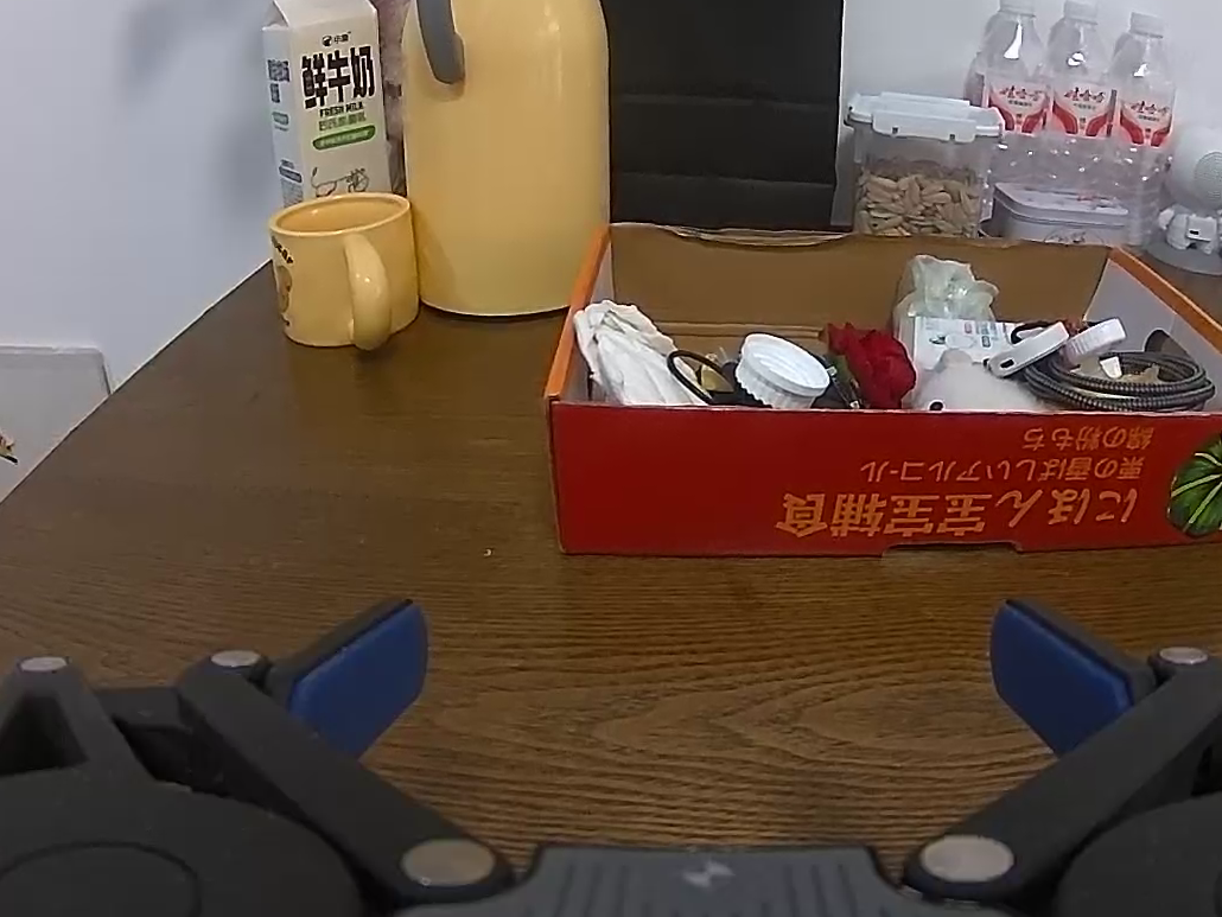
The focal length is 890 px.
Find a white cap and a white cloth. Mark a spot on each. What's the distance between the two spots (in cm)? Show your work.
White cap: pixel (783, 371), depth ≈ 38.1 cm
White cloth: pixel (623, 354), depth ≈ 35.7 cm
Difference across the image ≈ 6.7 cm
Depth difference = 38.1 - 35.7 = 2.4 cm
Straight-line distance = √(difference across the image² + depth difference²) = √(6.7² + 2.4²) = 7.1 cm
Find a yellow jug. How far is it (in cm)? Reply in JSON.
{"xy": [504, 93], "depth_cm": 51.3}
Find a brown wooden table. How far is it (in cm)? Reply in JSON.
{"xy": [243, 543], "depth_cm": 34.9}
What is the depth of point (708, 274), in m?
0.538
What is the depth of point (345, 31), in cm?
57.8
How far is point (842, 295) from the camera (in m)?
0.546
